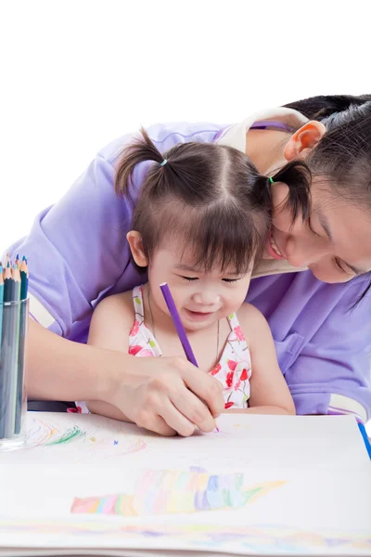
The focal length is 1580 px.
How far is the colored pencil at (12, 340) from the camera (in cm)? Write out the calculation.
Edges: (12, 265), (9, 440)
Real size across the line of sight ≈ 18.4 cm
Apparent size = √((12 - 9)² + (440 - 265)²) = 175 px
Distance = focal length × real size / apparent size = 1580 × 18.4 / 175 = 166.1 cm
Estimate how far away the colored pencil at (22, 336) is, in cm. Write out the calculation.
Edges: (24, 258), (19, 435)
Real size across the line of sight ≈ 18.8 cm
Apparent size = √((24 - 19)² + (435 - 258)²) = 177 px
Distance = focal length × real size / apparent size = 1580 × 18.8 / 177 = 167.8 cm
